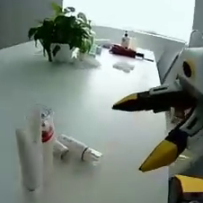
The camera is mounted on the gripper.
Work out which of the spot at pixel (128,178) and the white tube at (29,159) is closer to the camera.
the white tube at (29,159)
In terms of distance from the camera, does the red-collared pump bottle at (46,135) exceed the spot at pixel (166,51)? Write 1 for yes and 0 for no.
0
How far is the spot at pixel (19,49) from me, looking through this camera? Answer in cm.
132.8 cm
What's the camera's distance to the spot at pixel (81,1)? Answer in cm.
236.5 cm
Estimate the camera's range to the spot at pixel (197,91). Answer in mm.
243 mm
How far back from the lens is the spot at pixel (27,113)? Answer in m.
0.579 m
